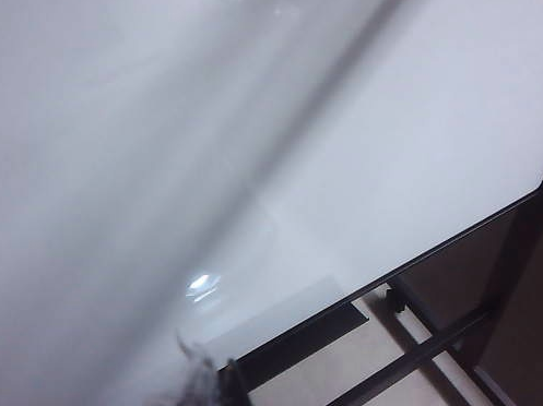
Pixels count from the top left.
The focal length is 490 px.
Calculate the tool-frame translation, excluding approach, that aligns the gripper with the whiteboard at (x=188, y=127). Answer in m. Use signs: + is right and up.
[-0.043, -0.047]
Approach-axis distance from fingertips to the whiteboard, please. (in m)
0.235
